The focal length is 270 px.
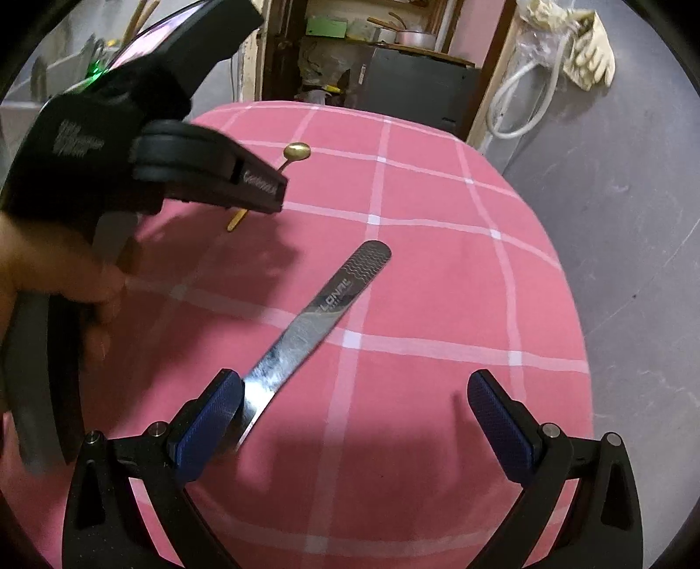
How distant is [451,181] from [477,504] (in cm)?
29.1

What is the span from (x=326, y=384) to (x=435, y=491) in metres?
0.080

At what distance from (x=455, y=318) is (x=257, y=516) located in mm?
156

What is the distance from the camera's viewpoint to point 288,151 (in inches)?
9.78

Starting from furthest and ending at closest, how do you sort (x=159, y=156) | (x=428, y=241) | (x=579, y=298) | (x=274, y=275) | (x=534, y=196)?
(x=534, y=196)
(x=579, y=298)
(x=428, y=241)
(x=274, y=275)
(x=159, y=156)

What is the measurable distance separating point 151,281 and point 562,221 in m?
0.781

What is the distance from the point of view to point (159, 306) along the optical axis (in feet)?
0.430

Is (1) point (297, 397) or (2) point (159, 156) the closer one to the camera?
(2) point (159, 156)

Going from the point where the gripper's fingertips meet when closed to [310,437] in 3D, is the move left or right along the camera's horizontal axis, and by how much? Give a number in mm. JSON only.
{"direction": "left", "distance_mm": 20}

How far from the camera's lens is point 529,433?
0.062 m

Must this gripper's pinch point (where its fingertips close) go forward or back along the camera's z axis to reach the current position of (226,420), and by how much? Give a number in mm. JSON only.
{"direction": "back", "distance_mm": 39}

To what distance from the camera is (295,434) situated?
0.111 metres

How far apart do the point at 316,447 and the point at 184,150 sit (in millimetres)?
126

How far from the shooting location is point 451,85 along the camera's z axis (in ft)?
2.666

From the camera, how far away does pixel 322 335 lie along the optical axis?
5.49 inches

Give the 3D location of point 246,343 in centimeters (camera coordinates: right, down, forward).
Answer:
(-5.4, 2.5, 13.1)

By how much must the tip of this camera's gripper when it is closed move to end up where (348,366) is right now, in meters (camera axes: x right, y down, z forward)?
(-0.003, 0.000, 0.007)

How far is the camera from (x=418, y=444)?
0.116 meters

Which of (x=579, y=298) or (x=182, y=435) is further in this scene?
(x=579, y=298)

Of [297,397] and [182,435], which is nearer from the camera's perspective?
[182,435]

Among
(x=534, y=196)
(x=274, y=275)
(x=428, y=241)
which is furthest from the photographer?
(x=534, y=196)

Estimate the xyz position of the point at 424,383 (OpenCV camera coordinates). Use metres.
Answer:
(0.039, 0.047, 0.135)

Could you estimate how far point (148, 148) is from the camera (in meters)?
0.047

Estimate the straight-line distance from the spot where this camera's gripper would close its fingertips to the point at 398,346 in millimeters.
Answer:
32

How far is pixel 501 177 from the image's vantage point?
302 millimetres

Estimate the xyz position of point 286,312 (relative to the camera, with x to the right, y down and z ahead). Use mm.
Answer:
(-36, 10, 146)

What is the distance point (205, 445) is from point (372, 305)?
0.117 metres
